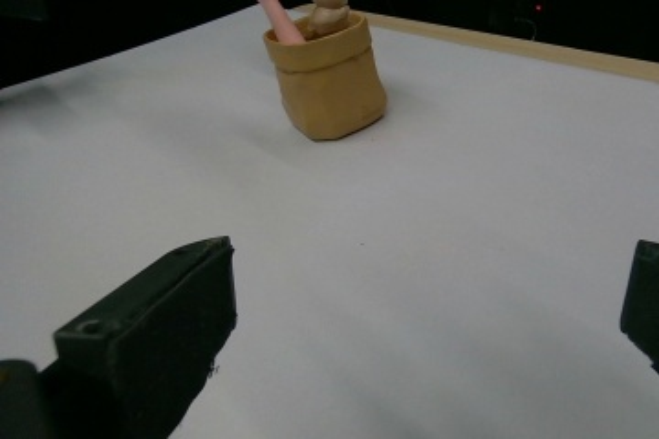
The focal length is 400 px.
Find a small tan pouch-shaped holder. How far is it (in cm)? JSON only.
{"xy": [332, 92], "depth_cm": 29.0}
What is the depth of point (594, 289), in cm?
19.0
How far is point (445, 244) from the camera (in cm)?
22.4
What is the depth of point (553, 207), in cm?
23.4
